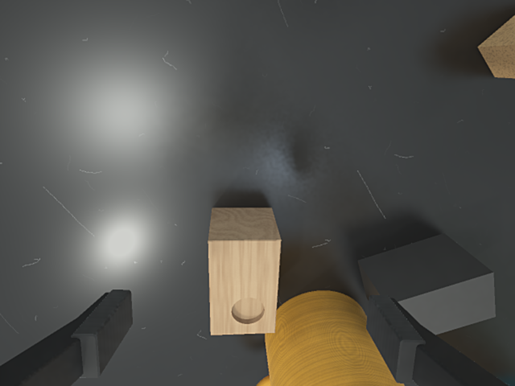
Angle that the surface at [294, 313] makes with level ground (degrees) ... 90 degrees
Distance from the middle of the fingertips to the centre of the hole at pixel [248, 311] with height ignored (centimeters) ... 4.9 centimeters
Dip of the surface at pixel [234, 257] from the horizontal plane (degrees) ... 0 degrees
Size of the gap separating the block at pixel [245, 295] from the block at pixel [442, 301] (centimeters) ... 6.9 centimeters
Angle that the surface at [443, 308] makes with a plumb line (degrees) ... 90 degrees
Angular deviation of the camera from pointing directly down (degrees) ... 22 degrees
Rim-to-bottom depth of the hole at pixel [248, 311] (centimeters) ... 0.4 centimeters
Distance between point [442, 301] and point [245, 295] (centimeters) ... 12.6 centimeters
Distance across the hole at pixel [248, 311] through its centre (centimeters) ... 2.1 centimeters
